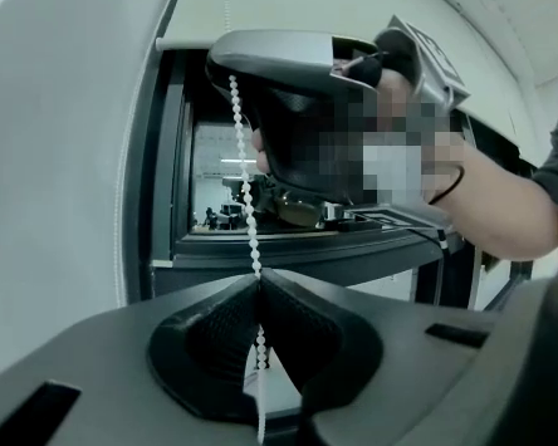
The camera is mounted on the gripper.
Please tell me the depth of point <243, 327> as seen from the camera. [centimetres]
7.5 cm.
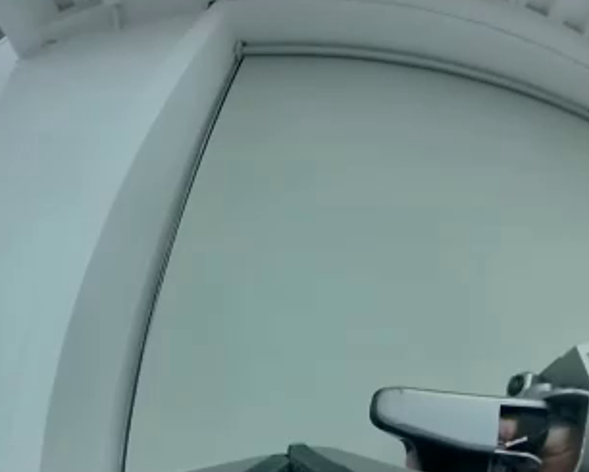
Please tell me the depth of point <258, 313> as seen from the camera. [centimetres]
57.0 cm.
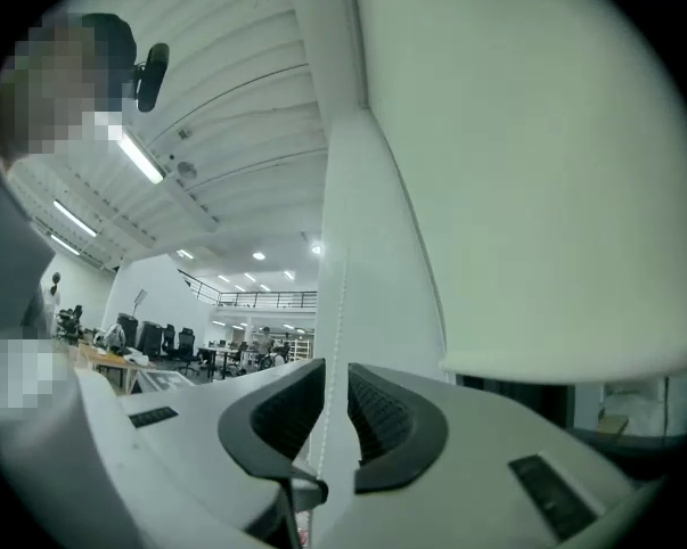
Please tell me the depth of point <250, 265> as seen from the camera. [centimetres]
340.3 cm.
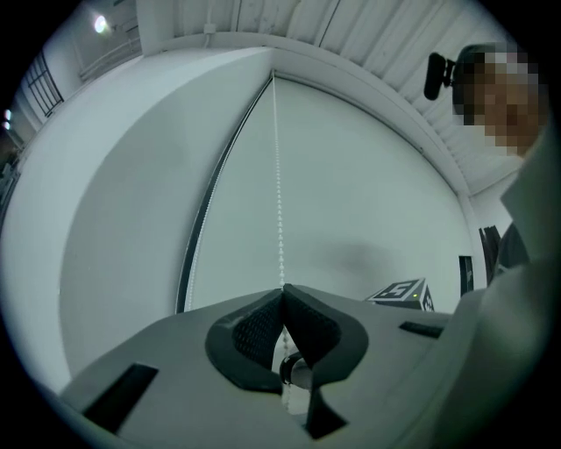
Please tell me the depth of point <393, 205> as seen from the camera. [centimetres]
39.8 cm.
